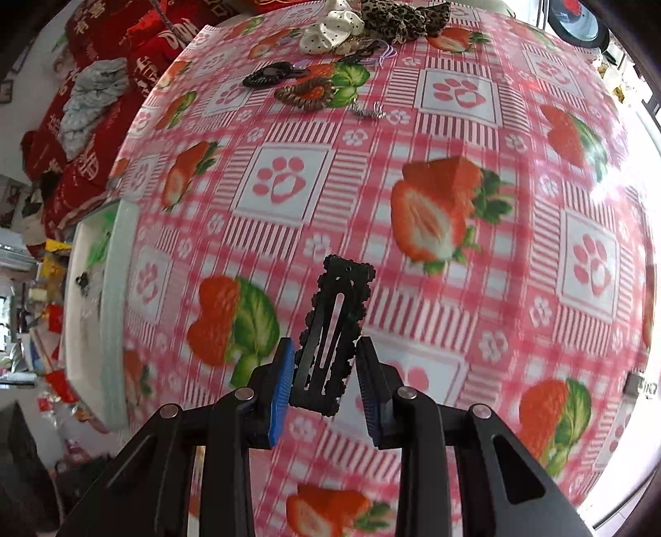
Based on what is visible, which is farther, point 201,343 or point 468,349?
point 201,343

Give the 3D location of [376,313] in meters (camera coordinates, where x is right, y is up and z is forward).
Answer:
(0.032, -0.019, 0.151)

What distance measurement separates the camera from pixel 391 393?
78 mm

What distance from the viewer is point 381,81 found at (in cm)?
17.5

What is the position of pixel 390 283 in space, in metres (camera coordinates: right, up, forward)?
(0.041, -0.001, 0.151)

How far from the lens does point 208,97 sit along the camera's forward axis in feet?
0.827

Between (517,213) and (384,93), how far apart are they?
14.8cm

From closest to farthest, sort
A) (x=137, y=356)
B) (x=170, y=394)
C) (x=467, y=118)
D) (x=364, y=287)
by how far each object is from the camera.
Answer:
(x=364, y=287) < (x=467, y=118) < (x=170, y=394) < (x=137, y=356)

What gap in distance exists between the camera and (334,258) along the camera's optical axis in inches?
4.87

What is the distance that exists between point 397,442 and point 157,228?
0.937 ft

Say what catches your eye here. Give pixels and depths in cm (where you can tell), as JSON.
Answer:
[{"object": "table", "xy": [455, 124], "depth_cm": 14.9}, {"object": "brown coil tie", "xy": [306, 93]}, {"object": "black beaded hair clip", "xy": [333, 330], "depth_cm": 12.3}]

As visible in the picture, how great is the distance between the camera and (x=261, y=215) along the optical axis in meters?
0.187

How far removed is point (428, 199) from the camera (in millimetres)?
150

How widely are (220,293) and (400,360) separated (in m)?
0.141

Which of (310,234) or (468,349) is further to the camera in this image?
(310,234)

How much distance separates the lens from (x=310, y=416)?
15.3 cm

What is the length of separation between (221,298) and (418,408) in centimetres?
16.5

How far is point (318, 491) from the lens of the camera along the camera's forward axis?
14.1cm
